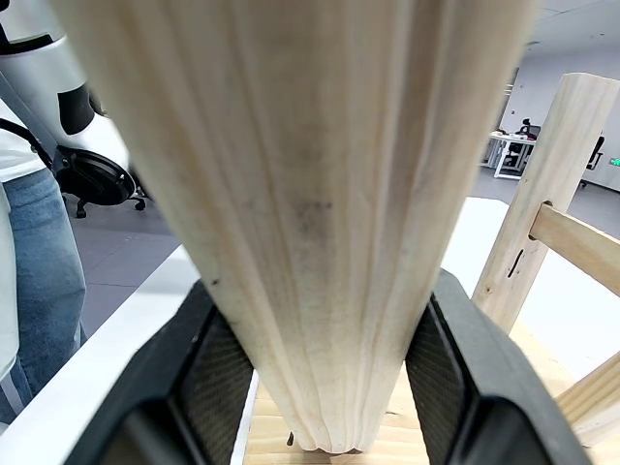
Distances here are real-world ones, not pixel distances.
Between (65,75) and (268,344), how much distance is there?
0.339 metres

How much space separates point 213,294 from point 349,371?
1.61 inches

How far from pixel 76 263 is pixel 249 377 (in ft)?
2.337

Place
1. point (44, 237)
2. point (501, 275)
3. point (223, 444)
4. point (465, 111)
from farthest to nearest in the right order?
point (44, 237)
point (501, 275)
point (223, 444)
point (465, 111)

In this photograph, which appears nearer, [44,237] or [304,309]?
[304,309]

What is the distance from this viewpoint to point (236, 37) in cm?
3.5

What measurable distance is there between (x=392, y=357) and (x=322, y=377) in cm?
1.9

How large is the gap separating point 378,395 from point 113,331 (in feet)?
0.859

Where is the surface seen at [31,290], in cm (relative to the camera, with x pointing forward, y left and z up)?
(54.7, 54.0, -8.1)

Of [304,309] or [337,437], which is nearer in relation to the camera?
[304,309]

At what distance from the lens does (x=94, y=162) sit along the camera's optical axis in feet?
0.985

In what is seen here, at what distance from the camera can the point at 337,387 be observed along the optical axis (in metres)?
0.083

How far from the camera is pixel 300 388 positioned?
84mm

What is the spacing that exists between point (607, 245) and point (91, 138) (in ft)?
1.375

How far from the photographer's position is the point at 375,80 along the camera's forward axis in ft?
0.127

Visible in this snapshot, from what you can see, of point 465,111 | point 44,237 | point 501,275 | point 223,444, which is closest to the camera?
point 465,111

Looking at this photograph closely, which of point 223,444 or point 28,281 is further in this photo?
point 28,281

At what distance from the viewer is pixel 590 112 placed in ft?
0.523

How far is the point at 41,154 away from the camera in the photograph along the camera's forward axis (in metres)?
0.300

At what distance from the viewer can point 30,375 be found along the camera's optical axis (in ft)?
2.008

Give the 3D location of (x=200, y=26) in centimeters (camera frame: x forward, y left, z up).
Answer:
(3.5, 1.4, 2.6)

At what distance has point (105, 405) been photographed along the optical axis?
51mm

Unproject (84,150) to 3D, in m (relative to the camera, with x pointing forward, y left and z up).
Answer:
(0.295, 0.236, 0.097)
